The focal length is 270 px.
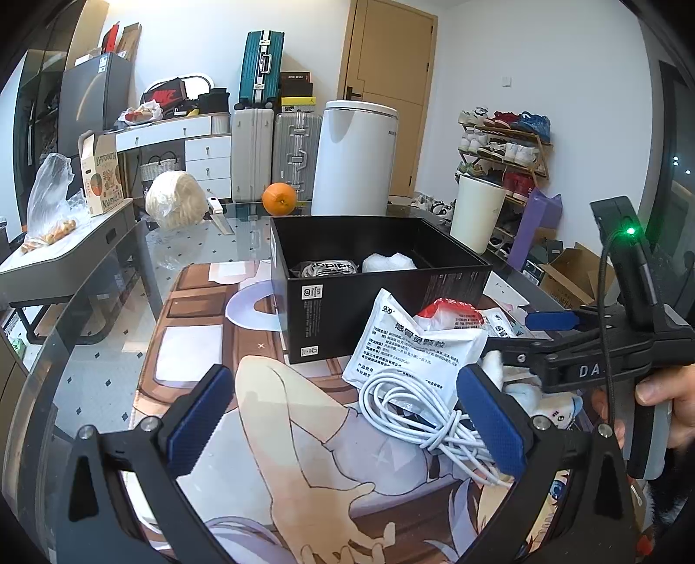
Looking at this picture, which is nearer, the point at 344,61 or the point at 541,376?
the point at 541,376

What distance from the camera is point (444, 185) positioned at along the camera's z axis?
219.3 centimetres

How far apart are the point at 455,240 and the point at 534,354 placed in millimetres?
155

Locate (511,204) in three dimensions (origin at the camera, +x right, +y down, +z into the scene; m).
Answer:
(1.049, -0.530, 1.401)

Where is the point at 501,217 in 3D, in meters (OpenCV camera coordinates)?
(1.009, -0.465, 1.487)

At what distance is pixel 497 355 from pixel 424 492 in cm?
9.8

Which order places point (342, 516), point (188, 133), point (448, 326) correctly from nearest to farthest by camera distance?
point (342, 516) → point (448, 326) → point (188, 133)

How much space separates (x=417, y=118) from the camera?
2.212m

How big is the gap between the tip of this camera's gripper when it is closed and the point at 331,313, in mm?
48

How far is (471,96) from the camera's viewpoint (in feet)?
5.304

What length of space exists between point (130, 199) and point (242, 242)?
100.3 centimetres

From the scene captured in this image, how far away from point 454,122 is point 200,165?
2102 mm

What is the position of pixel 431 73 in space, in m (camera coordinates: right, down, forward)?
(0.857, -2.163, 1.926)

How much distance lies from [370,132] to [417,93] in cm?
245.6

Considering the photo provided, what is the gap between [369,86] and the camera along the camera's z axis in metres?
1.920

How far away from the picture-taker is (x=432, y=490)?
0.380 feet

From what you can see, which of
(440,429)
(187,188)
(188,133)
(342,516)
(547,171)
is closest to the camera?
(342,516)

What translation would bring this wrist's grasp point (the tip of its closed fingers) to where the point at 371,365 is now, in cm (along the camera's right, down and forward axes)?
(1.7, 1.7, 4.2)

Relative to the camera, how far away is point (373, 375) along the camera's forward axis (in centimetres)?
16.8

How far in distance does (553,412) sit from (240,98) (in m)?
2.072

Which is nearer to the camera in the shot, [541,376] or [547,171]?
[541,376]

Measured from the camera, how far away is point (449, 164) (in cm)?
207.3

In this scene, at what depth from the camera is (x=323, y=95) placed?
1875 millimetres

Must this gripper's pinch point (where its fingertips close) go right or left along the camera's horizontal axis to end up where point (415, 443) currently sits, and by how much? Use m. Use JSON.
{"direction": "right", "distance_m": 0.041}

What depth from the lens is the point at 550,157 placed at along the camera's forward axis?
1.146 meters

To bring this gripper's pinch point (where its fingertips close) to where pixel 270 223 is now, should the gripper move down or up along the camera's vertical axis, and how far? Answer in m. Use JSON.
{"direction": "up", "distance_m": 0.093}
